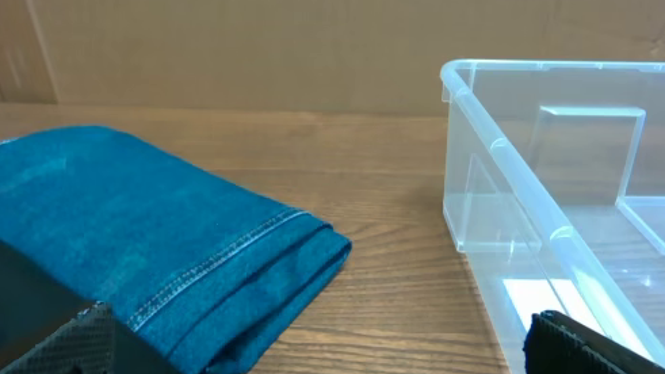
Give me the range from the camera to point (58, 164). -> about 36.1 centimetres
What's the 3D distance point (58, 164) to point (316, 313)? -> about 24.7 centimetres
How far is point (639, 8) from where the picture was taken? -> about 53.7 centimetres
How far is point (293, 273) from point (599, 145)? -> about 29.3 centimetres
Of the two, point (175, 339) and point (599, 145), which one is farther back? -> point (599, 145)
What is the depth value of point (524, 259)? -> about 22.4 centimetres
